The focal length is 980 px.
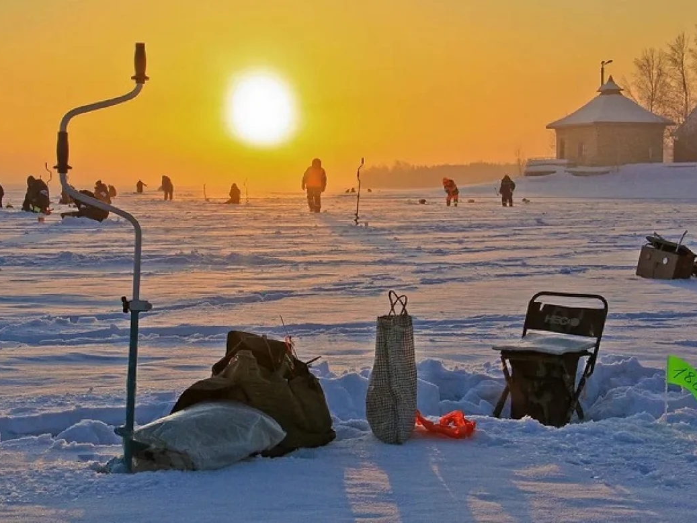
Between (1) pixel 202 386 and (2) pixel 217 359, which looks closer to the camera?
(1) pixel 202 386

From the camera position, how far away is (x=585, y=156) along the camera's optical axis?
68.6 meters

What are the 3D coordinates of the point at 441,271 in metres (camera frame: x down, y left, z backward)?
(0.15, -1.33, -13.97)

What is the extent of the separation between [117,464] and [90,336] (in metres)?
4.08

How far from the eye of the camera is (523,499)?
4099 millimetres

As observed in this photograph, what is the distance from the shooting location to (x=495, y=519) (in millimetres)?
3846

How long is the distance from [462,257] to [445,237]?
15.2 ft

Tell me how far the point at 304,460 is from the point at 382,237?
16.3 meters

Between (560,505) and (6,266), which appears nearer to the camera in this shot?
(560,505)

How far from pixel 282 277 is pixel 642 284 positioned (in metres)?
4.62

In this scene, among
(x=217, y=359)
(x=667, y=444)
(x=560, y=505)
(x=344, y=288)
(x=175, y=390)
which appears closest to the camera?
(x=560, y=505)

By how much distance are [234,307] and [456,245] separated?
916 cm

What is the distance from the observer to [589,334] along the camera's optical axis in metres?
6.63

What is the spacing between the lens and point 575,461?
462 centimetres

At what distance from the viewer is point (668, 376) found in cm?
572

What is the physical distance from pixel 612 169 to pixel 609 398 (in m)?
60.5

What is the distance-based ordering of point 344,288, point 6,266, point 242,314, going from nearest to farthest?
point 242,314 → point 344,288 → point 6,266

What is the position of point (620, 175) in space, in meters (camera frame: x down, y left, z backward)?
(-5.35, -17.00, -61.44)

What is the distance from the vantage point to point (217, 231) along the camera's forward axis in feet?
75.2

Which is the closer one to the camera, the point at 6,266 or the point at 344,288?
the point at 344,288

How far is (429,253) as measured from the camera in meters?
17.0

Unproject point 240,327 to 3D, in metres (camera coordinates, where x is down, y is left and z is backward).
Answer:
(0.60, 0.97, -8.86)

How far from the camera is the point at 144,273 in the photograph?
45.1 ft
